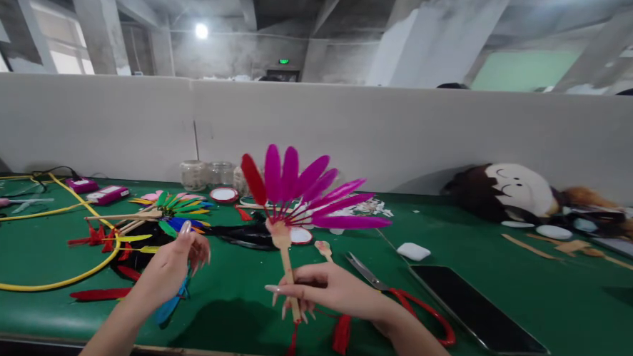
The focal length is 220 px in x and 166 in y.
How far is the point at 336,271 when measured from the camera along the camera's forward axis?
0.250 m

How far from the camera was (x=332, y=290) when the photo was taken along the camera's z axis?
23.5cm

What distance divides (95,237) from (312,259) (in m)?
0.440

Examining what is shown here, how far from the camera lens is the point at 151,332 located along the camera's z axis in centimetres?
20.4

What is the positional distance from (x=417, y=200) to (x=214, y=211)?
0.656m

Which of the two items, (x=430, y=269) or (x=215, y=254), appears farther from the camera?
(x=430, y=269)

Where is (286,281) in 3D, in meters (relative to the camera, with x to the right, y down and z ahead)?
(-0.032, 0.156, 0.244)

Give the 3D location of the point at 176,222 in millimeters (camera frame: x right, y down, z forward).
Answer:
(-306, 130, 429)

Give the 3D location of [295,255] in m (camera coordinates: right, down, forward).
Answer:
(-0.037, 0.196, 0.420)

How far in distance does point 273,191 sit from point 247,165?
5.0cm

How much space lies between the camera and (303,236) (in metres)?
0.491

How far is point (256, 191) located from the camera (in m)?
0.238

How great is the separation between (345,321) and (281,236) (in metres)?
0.195

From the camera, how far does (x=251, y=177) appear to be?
0.234 meters

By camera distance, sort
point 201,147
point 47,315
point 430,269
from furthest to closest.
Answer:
point 201,147 → point 430,269 → point 47,315

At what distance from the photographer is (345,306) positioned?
22.7cm

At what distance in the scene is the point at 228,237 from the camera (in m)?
0.433

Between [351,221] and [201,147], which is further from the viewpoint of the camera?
[201,147]

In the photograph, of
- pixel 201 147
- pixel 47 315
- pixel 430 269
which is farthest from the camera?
pixel 201 147

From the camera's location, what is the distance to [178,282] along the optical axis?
0.183 meters

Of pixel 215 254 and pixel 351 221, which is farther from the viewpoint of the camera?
pixel 215 254

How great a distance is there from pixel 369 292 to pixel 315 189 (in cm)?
15.2

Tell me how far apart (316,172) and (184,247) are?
0.185 meters
